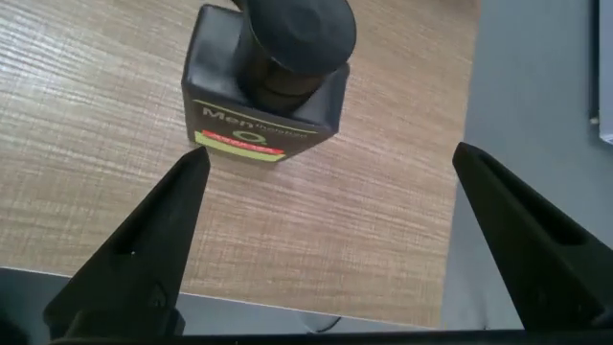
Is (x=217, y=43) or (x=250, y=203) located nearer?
(x=217, y=43)

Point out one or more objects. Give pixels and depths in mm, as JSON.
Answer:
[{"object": "pump bottle", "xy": [263, 91], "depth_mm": 92}]

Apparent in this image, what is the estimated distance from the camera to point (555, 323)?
0.235ft

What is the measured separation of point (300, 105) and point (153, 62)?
0.132m

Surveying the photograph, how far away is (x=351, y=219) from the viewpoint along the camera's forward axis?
0.743ft

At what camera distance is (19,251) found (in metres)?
0.161

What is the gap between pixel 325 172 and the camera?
0.222 metres

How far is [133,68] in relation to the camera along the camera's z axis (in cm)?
18.5

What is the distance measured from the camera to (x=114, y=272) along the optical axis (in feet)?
0.225

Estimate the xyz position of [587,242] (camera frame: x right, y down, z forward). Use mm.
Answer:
(68, 17, 74)

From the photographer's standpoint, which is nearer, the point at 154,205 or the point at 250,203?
the point at 154,205

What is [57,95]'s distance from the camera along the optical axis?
6.71 inches

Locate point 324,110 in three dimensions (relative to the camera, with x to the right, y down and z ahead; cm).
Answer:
(0.7, -2.1, 10.9)

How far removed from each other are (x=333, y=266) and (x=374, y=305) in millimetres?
43

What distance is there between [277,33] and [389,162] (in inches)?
7.26

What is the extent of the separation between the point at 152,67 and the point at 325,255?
165mm

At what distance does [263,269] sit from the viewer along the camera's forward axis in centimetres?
20.2
